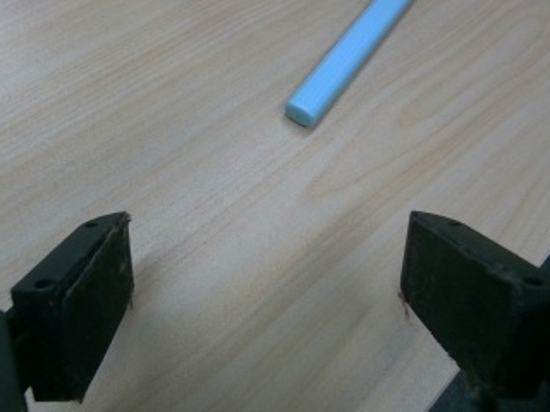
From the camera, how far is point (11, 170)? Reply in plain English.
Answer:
Looks like 112 mm.
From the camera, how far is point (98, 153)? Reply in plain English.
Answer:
Looks like 119 mm.
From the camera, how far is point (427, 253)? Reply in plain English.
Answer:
Looks like 87 mm.
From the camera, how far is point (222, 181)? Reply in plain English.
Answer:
Looks like 123 mm.
